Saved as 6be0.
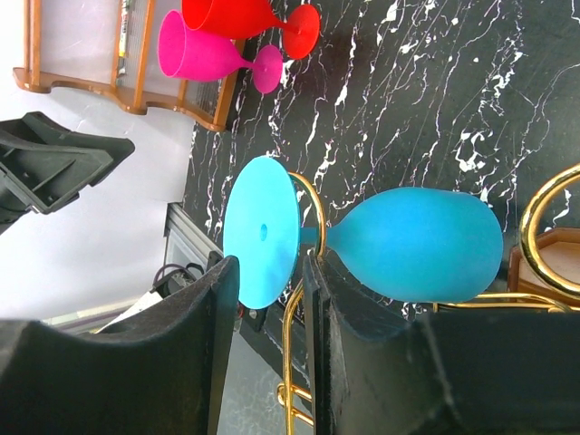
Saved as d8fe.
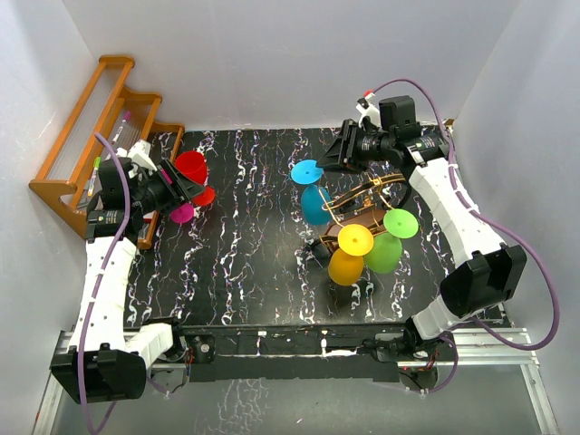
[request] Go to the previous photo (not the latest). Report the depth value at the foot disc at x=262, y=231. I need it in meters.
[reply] about 0.179 m
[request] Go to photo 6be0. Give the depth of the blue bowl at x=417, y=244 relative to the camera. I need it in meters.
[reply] about 0.206 m
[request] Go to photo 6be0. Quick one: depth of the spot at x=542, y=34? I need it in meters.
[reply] about 0.309 m
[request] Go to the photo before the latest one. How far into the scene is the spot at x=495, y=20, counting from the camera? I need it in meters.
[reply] about 0.334 m
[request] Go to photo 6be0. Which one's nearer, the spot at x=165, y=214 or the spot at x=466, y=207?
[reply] the spot at x=466, y=207
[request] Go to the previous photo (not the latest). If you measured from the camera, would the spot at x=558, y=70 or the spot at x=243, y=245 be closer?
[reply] the spot at x=243, y=245
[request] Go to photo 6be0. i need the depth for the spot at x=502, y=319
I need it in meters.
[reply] about 0.035 m
